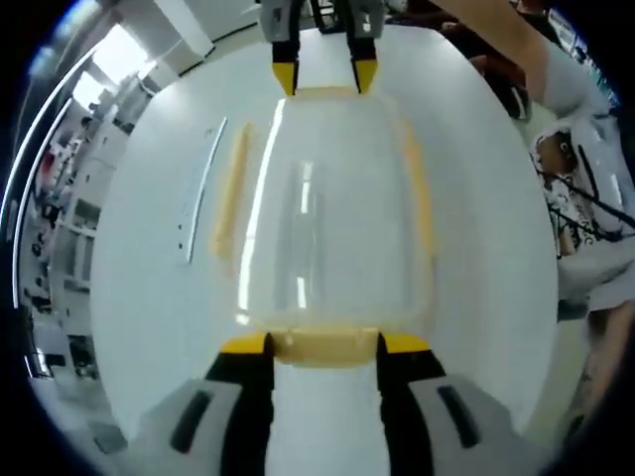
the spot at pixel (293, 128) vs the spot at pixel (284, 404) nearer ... the spot at pixel (284, 404)
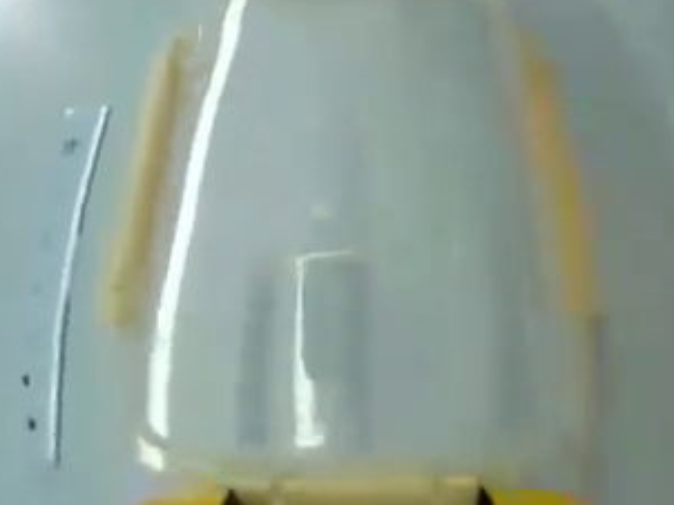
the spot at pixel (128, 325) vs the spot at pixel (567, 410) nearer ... the spot at pixel (567, 410)
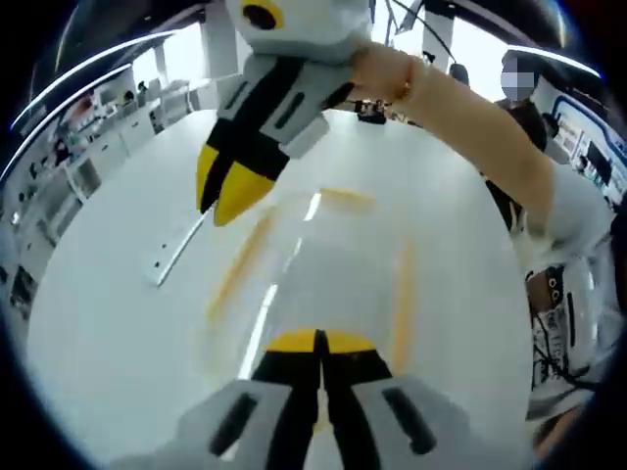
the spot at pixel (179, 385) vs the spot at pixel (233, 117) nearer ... the spot at pixel (233, 117)
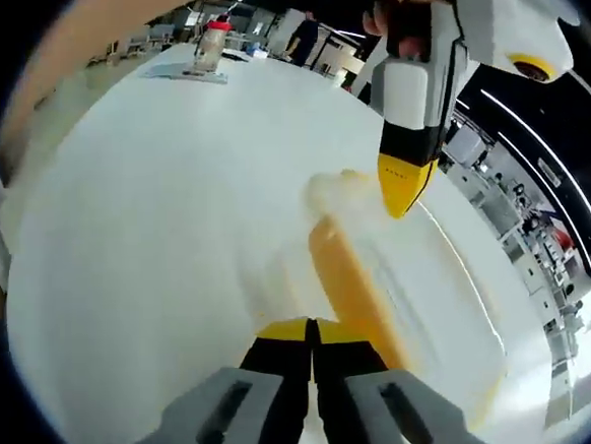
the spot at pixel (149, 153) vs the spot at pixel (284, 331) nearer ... the spot at pixel (284, 331)
